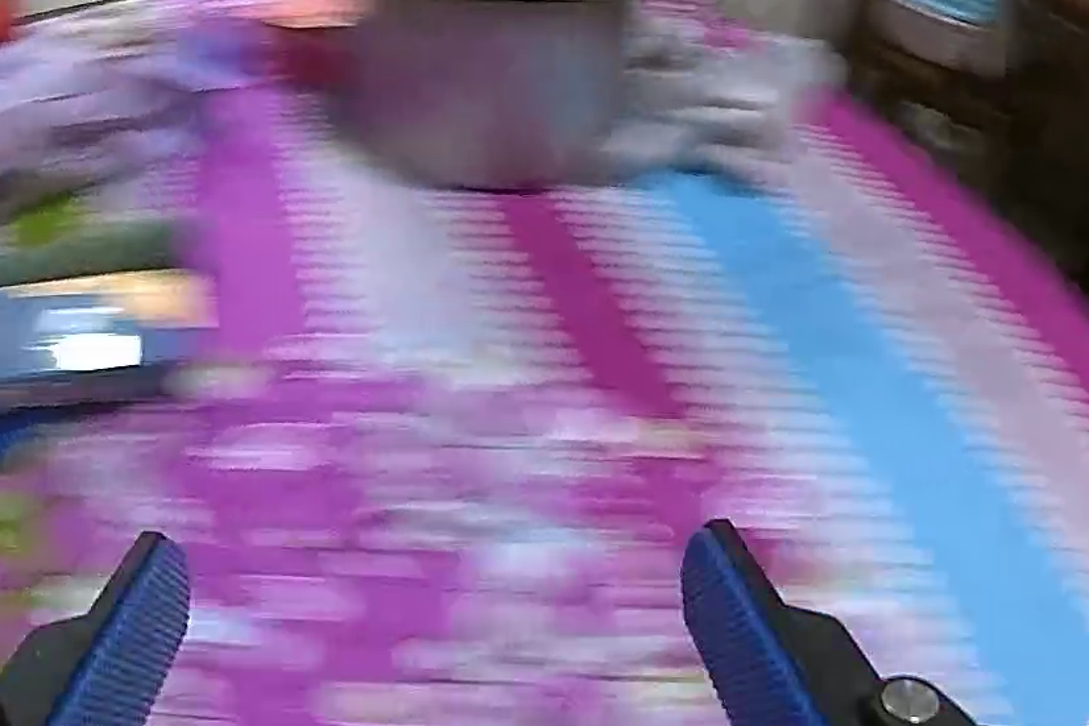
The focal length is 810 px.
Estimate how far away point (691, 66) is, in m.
0.325
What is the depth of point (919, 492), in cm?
21.1
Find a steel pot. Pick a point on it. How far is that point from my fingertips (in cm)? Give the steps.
Where the fingertips would meet: at (436, 550), depth ≈ 13.1 cm
Steel pot: at (484, 74), depth ≈ 29.0 cm
Forward = object depth − fingertip depth = 29.0 − 13.1 = 15.9 cm
Right of the fingertips ≈ 1.8 cm
Down from the fingertips ≈ -13.4 cm
Straight-line distance = √(forward² + right² + down²) = √(15.9² + 1.8² + (-13.4)²) = 20.9 cm
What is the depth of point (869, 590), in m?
0.188
